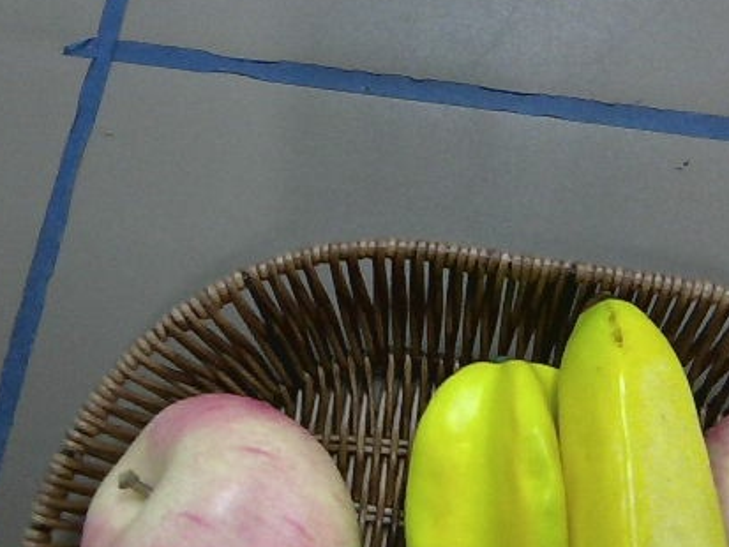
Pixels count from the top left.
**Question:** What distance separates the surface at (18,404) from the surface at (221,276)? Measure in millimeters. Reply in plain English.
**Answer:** Going straight from the surface at (18,404) to the surface at (221,276) covers 92 mm.

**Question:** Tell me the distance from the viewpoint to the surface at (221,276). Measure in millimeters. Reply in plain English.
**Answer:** The camera sees the surface at (221,276) at a depth of 320 mm.

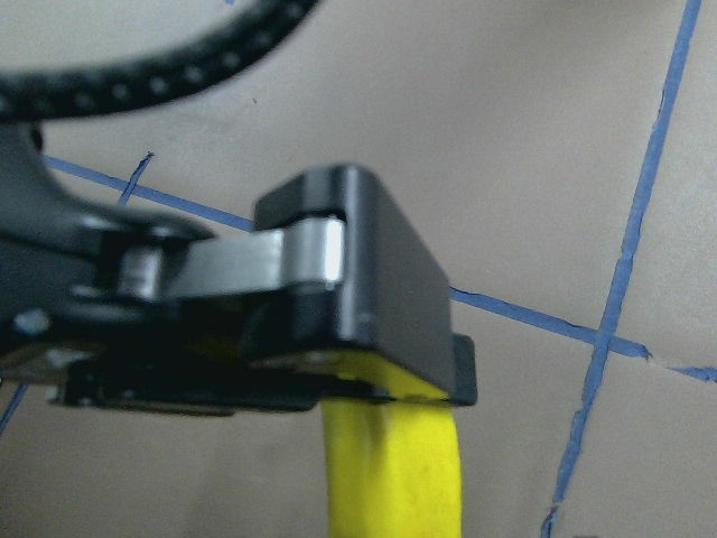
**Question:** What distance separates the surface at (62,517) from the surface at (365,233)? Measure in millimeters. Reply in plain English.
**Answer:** Going straight from the surface at (62,517) to the surface at (365,233) covers 414 mm.

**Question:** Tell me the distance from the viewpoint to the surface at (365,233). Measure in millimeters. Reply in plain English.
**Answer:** The camera sees the surface at (365,233) at a depth of 73 mm.

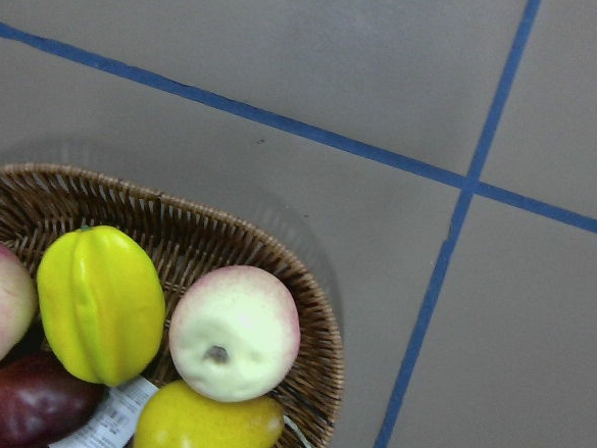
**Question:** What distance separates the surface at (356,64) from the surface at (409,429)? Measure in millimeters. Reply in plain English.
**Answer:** Going straight from the surface at (356,64) to the surface at (409,429) covers 280 mm.

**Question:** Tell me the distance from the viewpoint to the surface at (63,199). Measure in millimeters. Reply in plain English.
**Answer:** The camera sees the surface at (63,199) at a depth of 323 mm.

